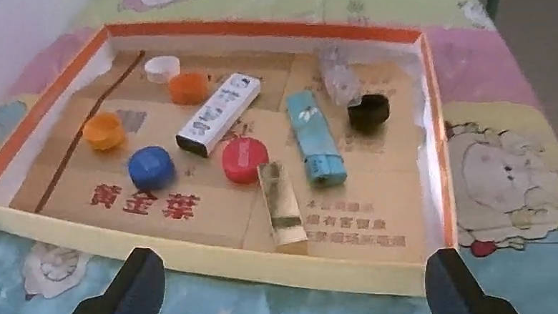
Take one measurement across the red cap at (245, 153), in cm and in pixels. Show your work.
True size ≈ 3.1 cm
Opposite edges: (230, 179), (255, 138)
Size in pixels = √((255 − 230)² + (179 − 138)²) = 48 px
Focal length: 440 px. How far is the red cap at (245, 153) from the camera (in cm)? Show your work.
Depth = focal length × true size / size in pixels = 440 × 3.1 / 48 = 28.4 cm
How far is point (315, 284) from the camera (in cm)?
21.6
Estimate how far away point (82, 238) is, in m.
0.23
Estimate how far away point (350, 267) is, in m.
0.20
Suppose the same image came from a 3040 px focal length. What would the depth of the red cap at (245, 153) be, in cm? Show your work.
Depth = focal length × true size / size in pixels = 3040 × 3.1 / 48 = 196.3 cm
